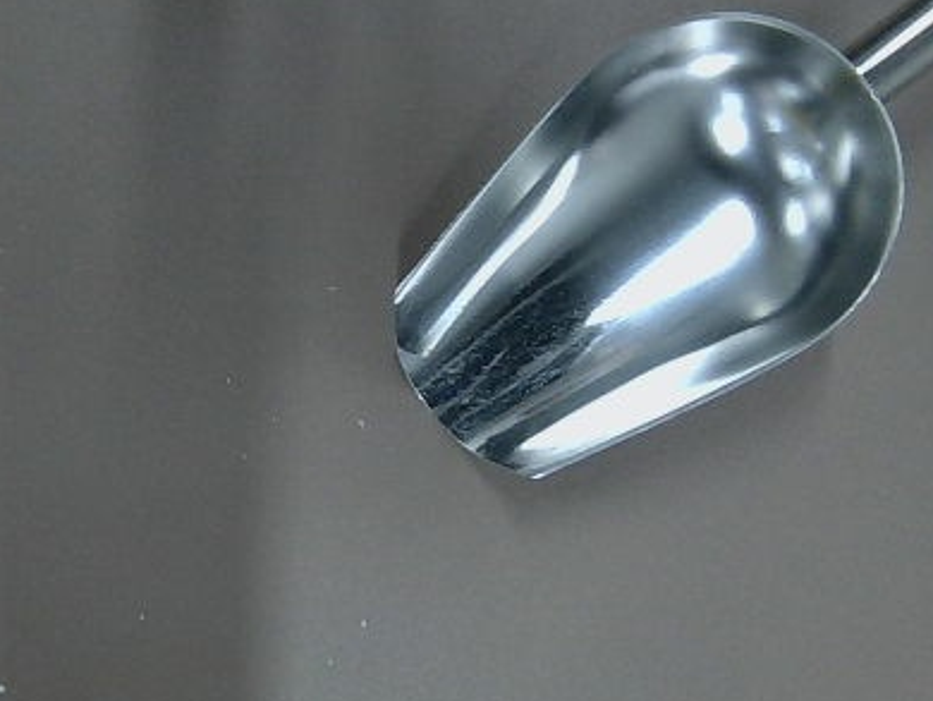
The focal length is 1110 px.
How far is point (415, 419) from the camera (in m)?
0.347
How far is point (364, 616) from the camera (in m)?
0.350
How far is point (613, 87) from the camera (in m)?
0.308
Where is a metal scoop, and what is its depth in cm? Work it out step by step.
Location: (692, 218)
Endpoints: (719, 14), (860, 296)
Span in pixels = sqrt((860 - 719)^2 + (296 - 14)^2) = 315 px
Real span ≈ 8.6 cm
Distance = focal length * real span / span in pixels = 1110 * 8.6 / 315 = 30.3 cm
